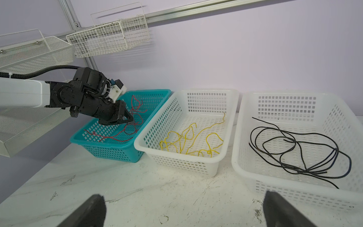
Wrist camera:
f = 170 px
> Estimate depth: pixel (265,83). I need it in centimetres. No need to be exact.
About 62 centimetres from the camera.
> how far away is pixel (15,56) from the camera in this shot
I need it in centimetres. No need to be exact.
57 centimetres from the camera.
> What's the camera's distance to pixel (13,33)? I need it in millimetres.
That's 582 millimetres.
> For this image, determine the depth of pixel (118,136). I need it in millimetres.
About 715 millimetres from the camera.
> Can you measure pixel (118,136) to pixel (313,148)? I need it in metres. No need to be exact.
Close to 0.68 metres.
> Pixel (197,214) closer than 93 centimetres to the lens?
Yes
